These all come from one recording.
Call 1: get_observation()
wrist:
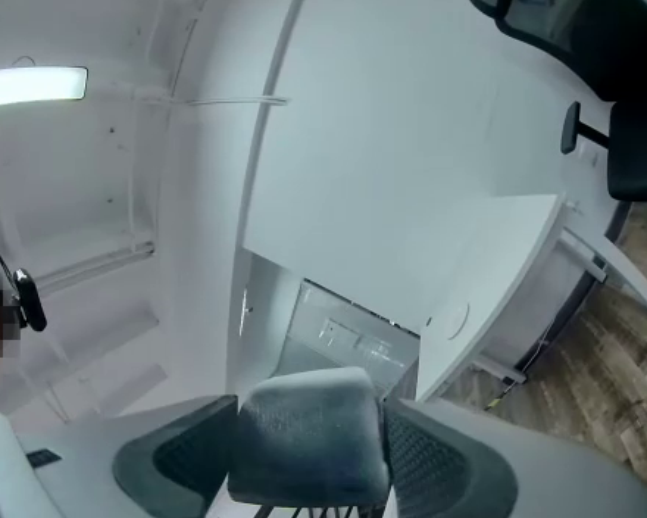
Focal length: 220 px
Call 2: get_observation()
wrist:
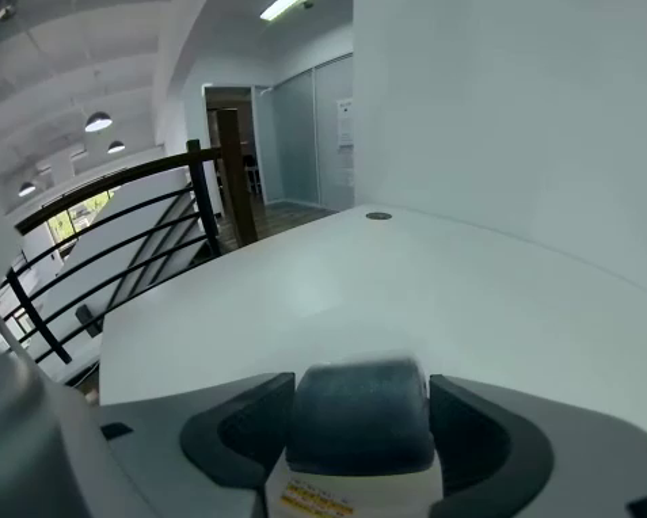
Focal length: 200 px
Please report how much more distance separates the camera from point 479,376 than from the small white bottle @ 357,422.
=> The distance from the camera to point 479,376 exceeds that to the small white bottle @ 357,422 by 0.05 m.
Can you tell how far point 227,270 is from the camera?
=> The range from the camera to point 227,270 is 0.31 m.
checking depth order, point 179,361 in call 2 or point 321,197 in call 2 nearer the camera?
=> Between point 179,361 in call 2 and point 321,197 in call 2, the one that comes first in depth is point 179,361 in call 2.
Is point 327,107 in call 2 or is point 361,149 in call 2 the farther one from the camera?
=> For point 327,107 in call 2 versus point 361,149 in call 2, the deeper object is point 327,107 in call 2.
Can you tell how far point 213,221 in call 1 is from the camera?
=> Point 213,221 in call 1 sits 1.76 m from the camera.
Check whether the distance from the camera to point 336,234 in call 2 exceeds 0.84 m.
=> no
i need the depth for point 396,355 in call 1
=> The estimated depth of point 396,355 in call 1 from the camera is 3.99 m.
